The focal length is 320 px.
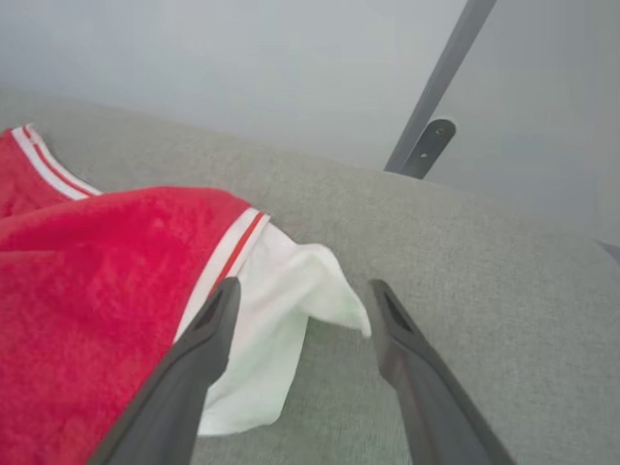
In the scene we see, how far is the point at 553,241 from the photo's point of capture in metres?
0.301

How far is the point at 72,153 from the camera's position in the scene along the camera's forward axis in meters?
0.245

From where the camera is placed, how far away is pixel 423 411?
67mm

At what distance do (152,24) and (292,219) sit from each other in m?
0.320

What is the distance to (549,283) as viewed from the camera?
0.904 ft

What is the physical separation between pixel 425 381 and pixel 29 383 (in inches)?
7.61

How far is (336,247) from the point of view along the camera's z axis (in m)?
0.244

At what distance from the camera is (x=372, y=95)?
411 millimetres

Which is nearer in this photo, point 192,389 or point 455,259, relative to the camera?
point 192,389

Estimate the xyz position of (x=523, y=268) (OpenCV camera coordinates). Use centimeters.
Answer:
(18.1, 3.1, 27.6)

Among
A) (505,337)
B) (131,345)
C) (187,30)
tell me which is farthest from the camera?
(187,30)

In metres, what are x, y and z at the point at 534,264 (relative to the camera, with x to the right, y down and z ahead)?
(0.195, 0.028, 0.282)

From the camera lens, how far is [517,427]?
0.211 metres

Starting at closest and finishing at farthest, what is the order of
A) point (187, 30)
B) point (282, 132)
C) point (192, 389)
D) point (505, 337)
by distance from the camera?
1. point (192, 389)
2. point (505, 337)
3. point (187, 30)
4. point (282, 132)

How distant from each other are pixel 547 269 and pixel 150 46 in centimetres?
50.5

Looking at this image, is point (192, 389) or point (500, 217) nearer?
point (192, 389)

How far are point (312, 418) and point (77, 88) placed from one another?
0.562m

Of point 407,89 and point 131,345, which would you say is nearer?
point 131,345

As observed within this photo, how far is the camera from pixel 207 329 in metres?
0.082

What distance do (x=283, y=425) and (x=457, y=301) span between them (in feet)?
0.502

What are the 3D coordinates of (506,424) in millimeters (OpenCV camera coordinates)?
(128, 126, 210)

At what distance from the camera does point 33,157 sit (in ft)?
0.774

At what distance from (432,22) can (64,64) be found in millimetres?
490
